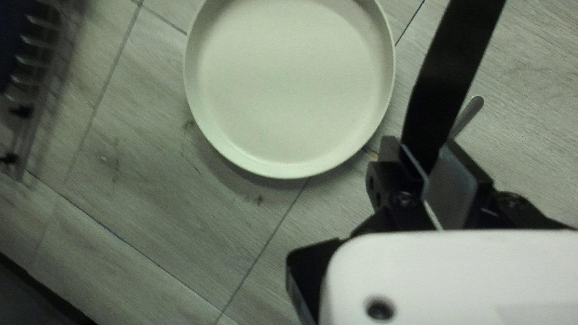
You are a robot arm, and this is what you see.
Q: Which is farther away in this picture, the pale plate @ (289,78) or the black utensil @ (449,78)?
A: The pale plate
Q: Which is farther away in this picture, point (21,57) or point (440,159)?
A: Point (21,57)
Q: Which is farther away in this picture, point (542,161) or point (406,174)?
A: Point (542,161)
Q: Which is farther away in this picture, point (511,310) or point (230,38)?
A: Point (230,38)
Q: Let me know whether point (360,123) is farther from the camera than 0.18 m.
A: Yes
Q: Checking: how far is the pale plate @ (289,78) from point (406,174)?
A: Roughly 0.300 m
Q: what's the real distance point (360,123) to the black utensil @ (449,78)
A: Roughly 0.263 m
